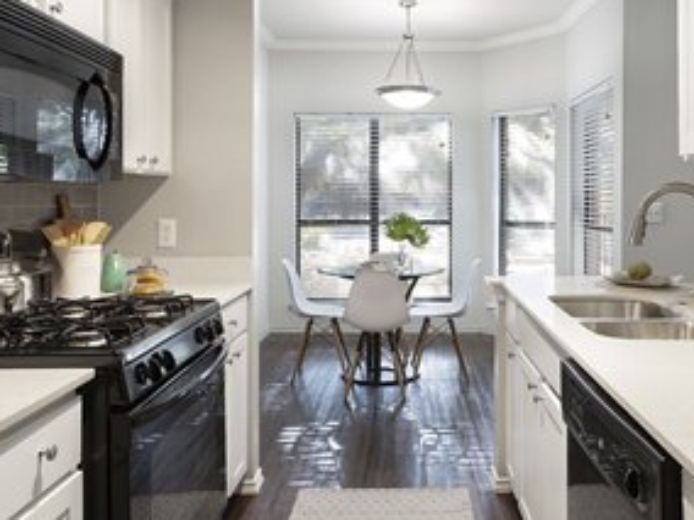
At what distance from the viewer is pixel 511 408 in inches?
119

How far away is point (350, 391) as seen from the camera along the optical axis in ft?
15.7

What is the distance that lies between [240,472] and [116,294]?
3.01 ft

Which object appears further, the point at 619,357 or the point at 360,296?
the point at 360,296

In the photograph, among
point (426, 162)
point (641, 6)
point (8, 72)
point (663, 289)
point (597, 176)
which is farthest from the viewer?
point (426, 162)

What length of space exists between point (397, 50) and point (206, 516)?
4.85 meters

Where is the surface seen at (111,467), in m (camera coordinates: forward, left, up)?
(1.78, 0.53, -0.47)

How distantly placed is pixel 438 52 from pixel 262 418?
3679 mm

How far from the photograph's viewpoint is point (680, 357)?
1628 millimetres

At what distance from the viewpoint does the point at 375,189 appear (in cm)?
657

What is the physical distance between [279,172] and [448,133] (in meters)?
1.53

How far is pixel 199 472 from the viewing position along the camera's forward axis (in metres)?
2.38

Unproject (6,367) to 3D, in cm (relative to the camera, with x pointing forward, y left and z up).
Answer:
(173, 74, -23)

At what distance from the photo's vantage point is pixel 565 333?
6.33ft

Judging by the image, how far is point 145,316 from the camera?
2252 millimetres

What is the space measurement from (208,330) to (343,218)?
13.9ft

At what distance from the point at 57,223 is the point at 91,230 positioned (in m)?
0.15

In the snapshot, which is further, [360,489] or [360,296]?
[360,296]

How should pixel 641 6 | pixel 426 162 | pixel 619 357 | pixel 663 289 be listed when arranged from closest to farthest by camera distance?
pixel 619 357, pixel 663 289, pixel 641 6, pixel 426 162

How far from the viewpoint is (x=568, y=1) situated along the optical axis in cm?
494

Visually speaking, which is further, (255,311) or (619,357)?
(255,311)

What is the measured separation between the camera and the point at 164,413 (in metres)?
2.01

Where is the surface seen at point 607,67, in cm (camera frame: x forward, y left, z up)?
(450, -165, 122)
